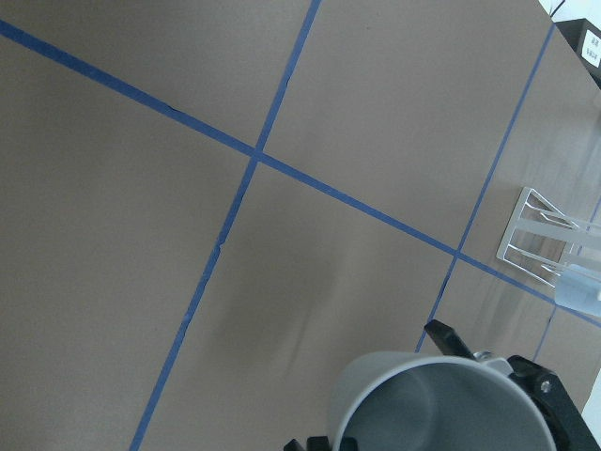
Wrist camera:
Question: quick check: the surface at 254,270 or the surface at 26,169 closer to cam?
Answer: the surface at 26,169

Question: Between the surface at 125,103 and the surface at 242,278, what's the distance? A rough figure will do.
Answer: 21 cm

Question: Checking: how far is the surface at 125,103 from my camera right now? A rough figure will do.
Answer: 38 cm

Question: Which is further into the scene, the surface at 242,278 or the surface at 464,143?
Answer: the surface at 464,143

